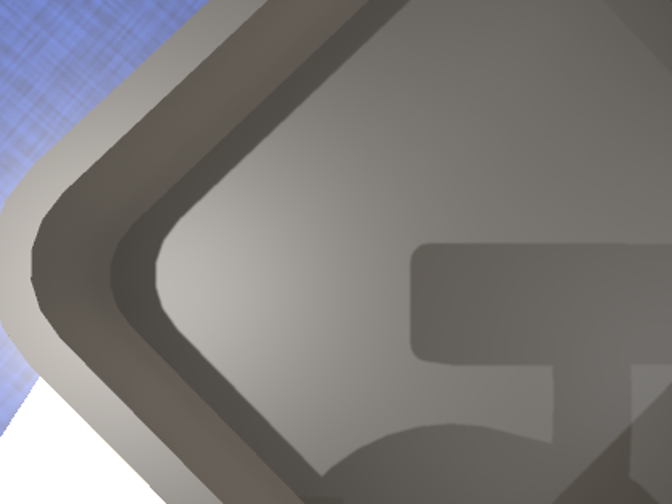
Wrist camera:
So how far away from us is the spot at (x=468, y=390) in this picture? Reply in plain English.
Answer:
Roughly 189 millimetres.
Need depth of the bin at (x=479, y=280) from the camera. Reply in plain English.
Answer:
Roughly 191 millimetres.
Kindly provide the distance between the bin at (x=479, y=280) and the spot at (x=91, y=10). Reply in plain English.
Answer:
Estimated: 129 millimetres.
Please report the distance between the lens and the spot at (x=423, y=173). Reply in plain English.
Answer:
About 192 millimetres.
